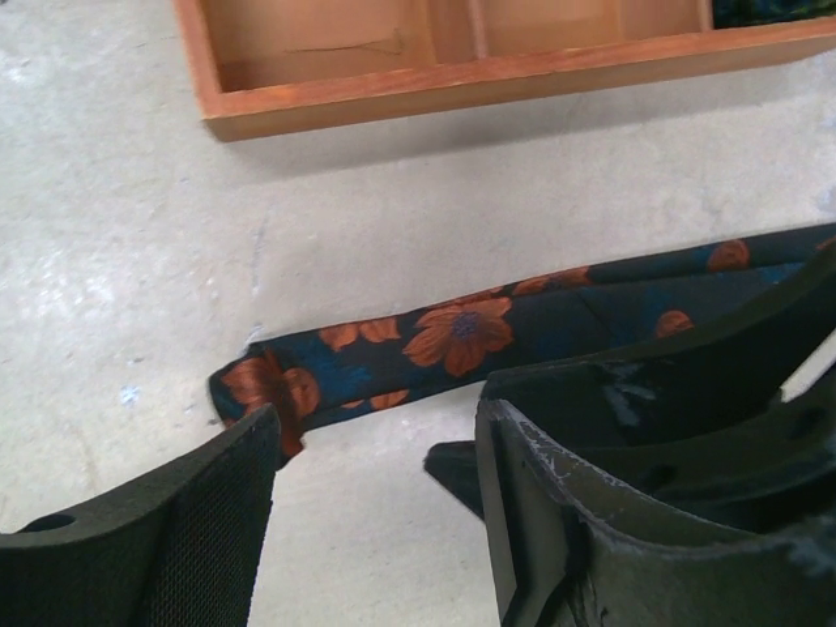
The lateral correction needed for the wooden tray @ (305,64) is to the left.
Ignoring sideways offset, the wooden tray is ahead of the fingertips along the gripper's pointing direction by 13 cm.
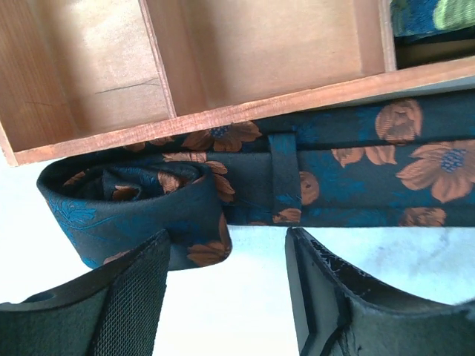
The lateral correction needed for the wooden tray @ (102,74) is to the left.
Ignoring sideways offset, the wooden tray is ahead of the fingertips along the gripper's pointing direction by 8 cm.
